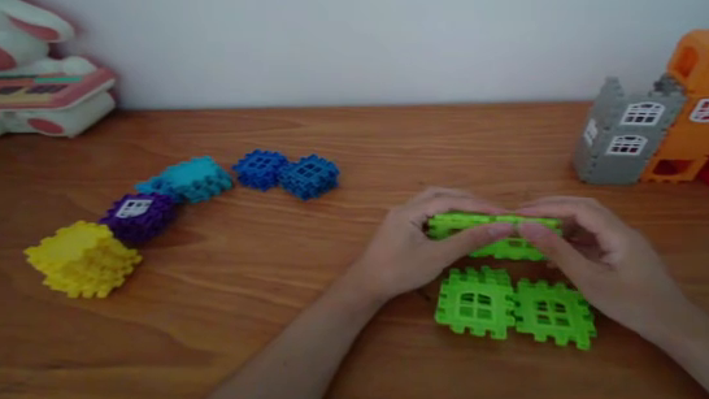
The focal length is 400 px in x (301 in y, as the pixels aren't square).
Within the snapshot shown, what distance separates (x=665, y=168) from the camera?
0.431m

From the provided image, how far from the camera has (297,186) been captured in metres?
0.449

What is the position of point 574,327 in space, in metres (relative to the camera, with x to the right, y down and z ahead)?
(0.158, 0.118, 0.306)

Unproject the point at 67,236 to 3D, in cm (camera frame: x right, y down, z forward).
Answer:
(-24.6, 3.7, 37.6)

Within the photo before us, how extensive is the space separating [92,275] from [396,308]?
26.1 centimetres

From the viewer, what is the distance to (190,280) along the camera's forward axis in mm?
399

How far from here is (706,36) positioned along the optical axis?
0.278m

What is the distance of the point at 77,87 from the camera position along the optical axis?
1.845 ft

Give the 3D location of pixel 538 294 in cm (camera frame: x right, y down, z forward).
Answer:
(14.5, 9.6, 33.1)

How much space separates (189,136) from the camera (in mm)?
597

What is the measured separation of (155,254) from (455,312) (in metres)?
0.299

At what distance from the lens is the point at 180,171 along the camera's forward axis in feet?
1.545

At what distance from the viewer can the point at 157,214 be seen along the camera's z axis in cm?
42.7

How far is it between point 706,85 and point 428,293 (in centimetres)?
32.0

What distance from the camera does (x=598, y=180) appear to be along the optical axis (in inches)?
16.15

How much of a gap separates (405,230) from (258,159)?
0.259 metres

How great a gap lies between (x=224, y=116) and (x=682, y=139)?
1.986ft
